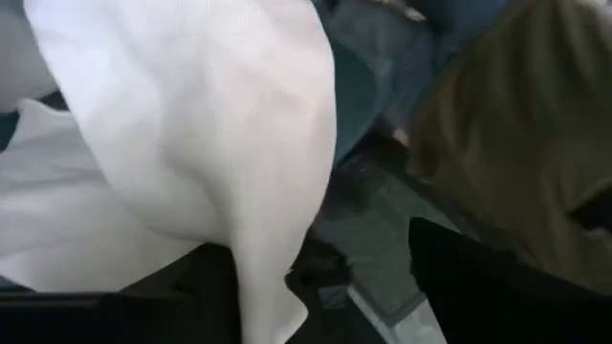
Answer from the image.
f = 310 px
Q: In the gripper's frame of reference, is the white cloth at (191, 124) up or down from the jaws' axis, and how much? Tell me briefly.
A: Approximately 3.9 cm up.
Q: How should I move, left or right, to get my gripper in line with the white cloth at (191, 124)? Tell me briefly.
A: Left, no doubt.
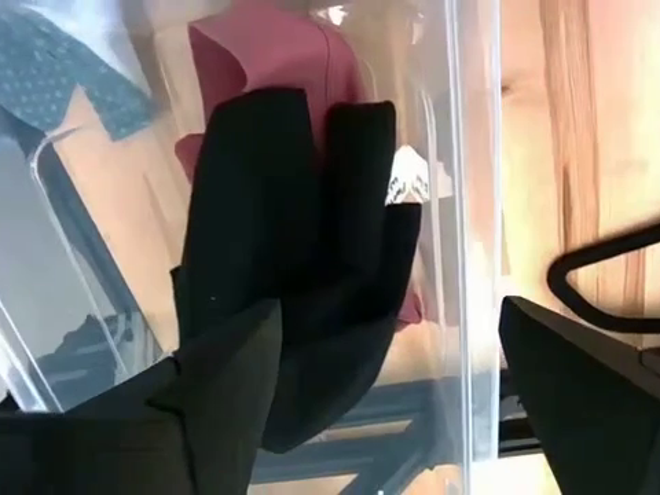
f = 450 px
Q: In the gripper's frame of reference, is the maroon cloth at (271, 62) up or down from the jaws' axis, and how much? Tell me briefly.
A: Approximately 6.2 cm up.
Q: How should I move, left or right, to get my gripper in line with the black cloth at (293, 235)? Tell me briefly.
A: Left, no doubt.
